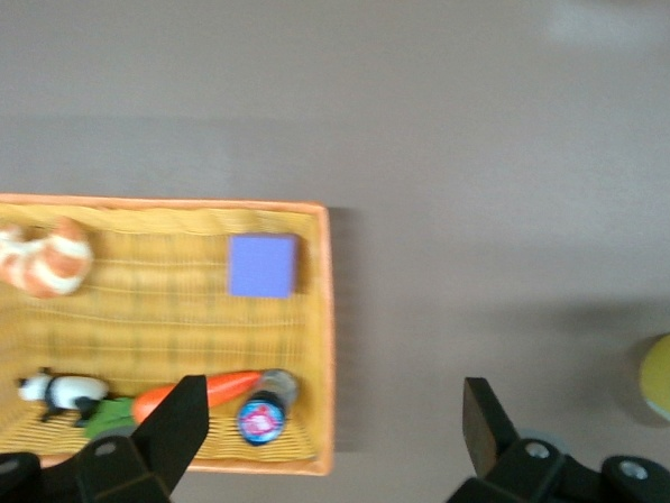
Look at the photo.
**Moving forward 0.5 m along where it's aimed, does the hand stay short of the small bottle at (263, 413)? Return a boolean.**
false

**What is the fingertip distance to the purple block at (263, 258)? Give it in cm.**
28.7

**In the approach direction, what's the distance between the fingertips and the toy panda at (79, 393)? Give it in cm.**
29.9

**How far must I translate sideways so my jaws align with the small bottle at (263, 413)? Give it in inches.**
3.4 to the left

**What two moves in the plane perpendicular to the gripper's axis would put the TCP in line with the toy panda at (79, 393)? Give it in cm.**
30.3 to the left, 13.5 down

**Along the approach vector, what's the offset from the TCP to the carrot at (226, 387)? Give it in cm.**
30.6

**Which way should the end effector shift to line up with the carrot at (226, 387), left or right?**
left

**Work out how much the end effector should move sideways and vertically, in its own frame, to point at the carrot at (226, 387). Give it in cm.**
14.2 to the left, 13.1 down

